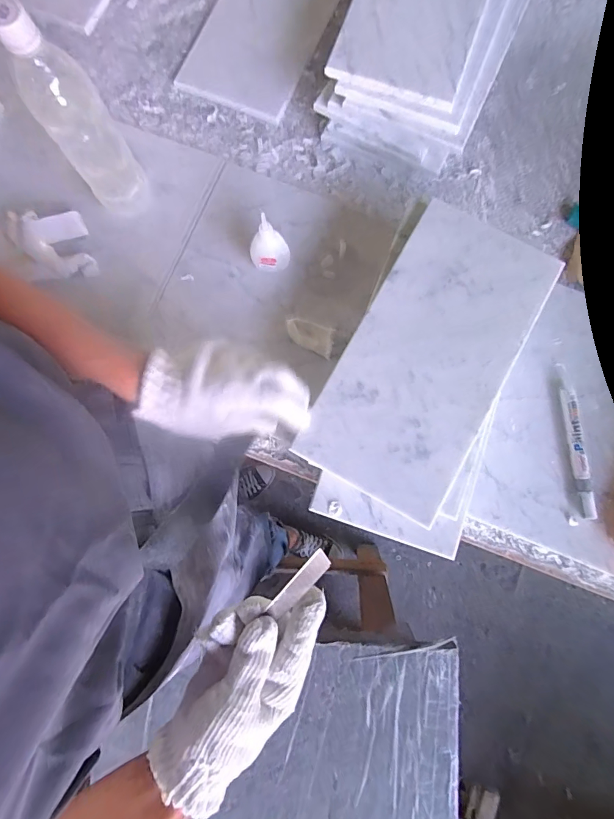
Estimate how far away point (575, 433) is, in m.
0.454
